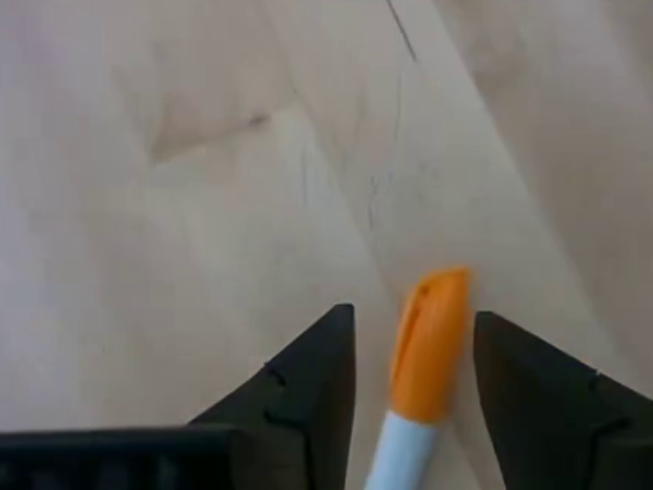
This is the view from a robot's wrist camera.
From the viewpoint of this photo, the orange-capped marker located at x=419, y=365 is 117 mm away.
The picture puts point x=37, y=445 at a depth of 37 mm.
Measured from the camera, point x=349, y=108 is 136 mm away.
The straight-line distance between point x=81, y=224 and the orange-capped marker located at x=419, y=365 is 97 mm.
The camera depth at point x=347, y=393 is 93 mm.
